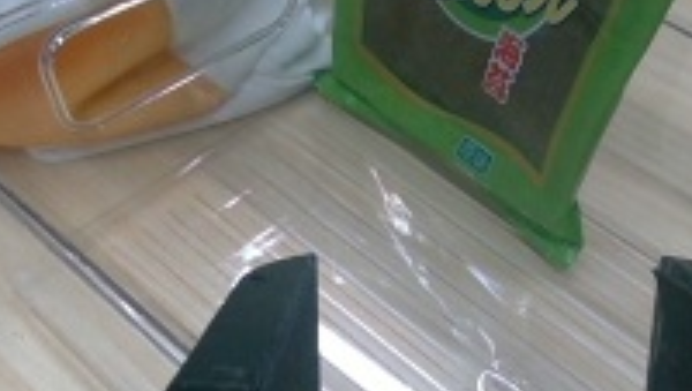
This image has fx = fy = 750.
Depth to the spot at <295, 202>, please. I need it in centimetres.
about 25.4 cm
Find the real distance, not the image one, between the spot at <555, 167> and the spot at <39, 240>. I need it in centimetres.
about 15.5 cm
Can you tell me whether the spot at <458, 382> or the spot at <281, 219> is closer to the camera?
the spot at <458, 382>
Checking: how far is the spot at <458, 382> from the spot at <548, 320> (centimetres)?
about 3.7 cm
Depth estimate for the spot at <39, 240>, please. I need it in centimetres.
about 23.6 cm
how about the spot at <430, 306>, is it farther than 17 cm from the camera
yes
